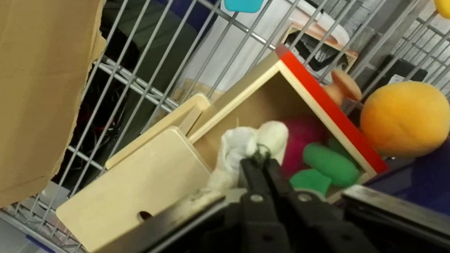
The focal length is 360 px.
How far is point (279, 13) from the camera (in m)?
0.703
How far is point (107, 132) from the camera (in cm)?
44.8
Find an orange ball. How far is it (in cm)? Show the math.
Pixel: (405, 119)
Endpoints: (405, 81), (405, 157)
Apparent span = 157 - 81 = 76 px
True span ≈ 6.2 cm
Distance = focal length · true span / apparent span = 360 · 6.2 / 76 = 29.4 cm
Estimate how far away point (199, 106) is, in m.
0.358
